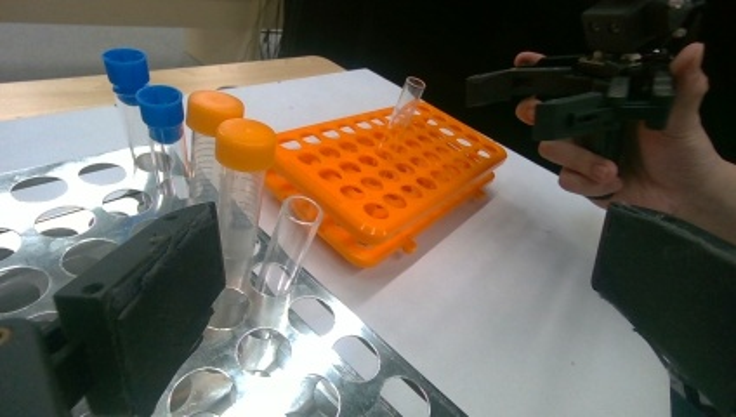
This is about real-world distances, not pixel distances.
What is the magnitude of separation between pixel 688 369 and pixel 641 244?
2.4 centimetres

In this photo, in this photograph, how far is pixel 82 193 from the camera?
15.9 cm

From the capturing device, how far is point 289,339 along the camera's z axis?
0.449 ft

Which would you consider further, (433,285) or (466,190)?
(466,190)

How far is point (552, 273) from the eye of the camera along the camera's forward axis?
342 millimetres

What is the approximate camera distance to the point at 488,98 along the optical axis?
0.310m

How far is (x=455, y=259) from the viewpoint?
31.8 centimetres

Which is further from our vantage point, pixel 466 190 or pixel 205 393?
pixel 466 190

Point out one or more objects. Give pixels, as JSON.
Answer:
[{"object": "uncapped clear tube", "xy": [287, 249]}]

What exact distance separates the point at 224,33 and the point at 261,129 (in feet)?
6.390

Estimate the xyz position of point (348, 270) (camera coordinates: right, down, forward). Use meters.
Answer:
(-0.014, 0.044, 0.273)

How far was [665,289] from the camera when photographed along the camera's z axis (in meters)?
0.074

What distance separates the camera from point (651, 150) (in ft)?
0.897

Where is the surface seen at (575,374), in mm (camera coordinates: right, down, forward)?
(144, 115, 259)

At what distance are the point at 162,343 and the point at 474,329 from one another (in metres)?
0.236

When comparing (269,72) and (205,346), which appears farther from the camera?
(269,72)

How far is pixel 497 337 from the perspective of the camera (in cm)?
26.4

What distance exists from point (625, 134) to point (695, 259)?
264 millimetres
